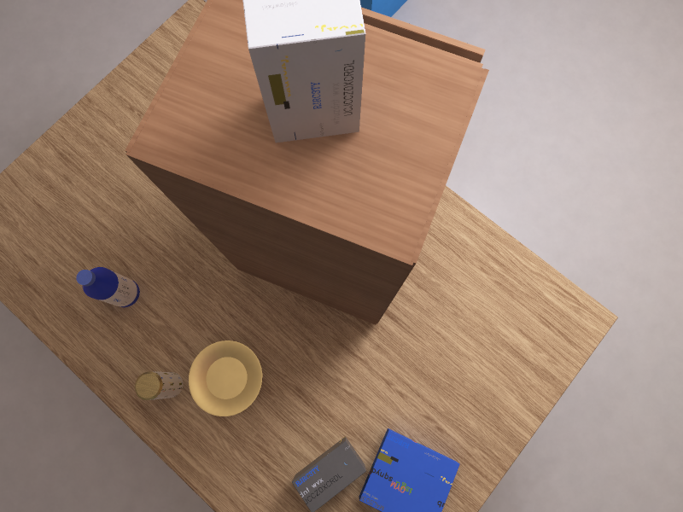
<question>I want to know how far the surface at <439, 475> is from the plate located at <225, 378>.
1. 0.483 metres
2. 0.219 metres
3. 0.325 metres</question>
<answer>1. 0.483 metres</answer>
<question>I want to know how far the bottle located at <108, 287> is from the box located at <307, 65>.
1. 0.742 metres
2. 1.454 metres
3. 0.378 metres</question>
<answer>1. 0.742 metres</answer>
<question>I want to know how far the surface at <182, 387> is from the surface at <34, 264>.
1. 0.637 metres
2. 0.902 metres
3. 0.450 metres
4. 0.318 metres</question>
<answer>3. 0.450 metres</answer>
<question>I want to know how far the surface at <391, 432> is from the surface at <383, 157>.
1. 0.379 metres
2. 0.662 metres</question>
<answer>2. 0.662 metres</answer>
<question>I want to know how far the surface at <418, 20> is from the surface at <259, 376>.
1. 2.918 metres
2. 1.648 metres</question>
<answer>2. 1.648 metres</answer>
<question>Depth reading at the plate located at <225, 378>?
1. 0.548 metres
2. 1.070 metres</question>
<answer>2. 1.070 metres</answer>
